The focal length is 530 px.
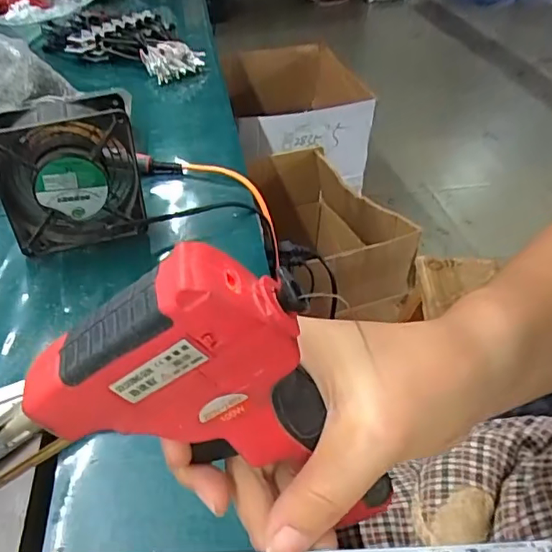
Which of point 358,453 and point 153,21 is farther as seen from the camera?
point 153,21

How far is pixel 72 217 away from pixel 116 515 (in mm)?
281

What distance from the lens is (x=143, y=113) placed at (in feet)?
2.469

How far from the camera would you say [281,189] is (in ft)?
3.910

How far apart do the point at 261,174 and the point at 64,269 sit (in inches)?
28.59

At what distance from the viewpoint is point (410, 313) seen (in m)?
0.859

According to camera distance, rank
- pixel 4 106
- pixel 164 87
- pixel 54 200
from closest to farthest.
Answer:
pixel 54 200
pixel 4 106
pixel 164 87

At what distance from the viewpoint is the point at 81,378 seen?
15.8cm

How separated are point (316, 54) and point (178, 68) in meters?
1.044

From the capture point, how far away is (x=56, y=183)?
44.1cm

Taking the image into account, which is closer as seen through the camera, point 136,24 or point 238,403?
point 238,403

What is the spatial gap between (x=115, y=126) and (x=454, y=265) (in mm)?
555

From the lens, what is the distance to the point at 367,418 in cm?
18.2

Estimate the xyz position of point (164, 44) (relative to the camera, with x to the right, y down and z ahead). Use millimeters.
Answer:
(-178, -357, 853)

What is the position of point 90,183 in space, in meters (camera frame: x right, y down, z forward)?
(-0.161, -0.079, 0.452)

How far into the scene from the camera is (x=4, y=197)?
1.438 ft

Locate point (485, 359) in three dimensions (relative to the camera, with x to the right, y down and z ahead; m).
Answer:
(0.078, 0.033, 0.212)

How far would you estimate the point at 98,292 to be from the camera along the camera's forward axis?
17.11 inches

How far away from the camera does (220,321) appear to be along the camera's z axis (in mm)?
153

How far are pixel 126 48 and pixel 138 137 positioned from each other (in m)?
0.322

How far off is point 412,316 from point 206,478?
69.3 cm

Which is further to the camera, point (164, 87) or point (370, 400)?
point (164, 87)

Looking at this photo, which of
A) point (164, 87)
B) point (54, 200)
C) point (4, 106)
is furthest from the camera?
point (164, 87)
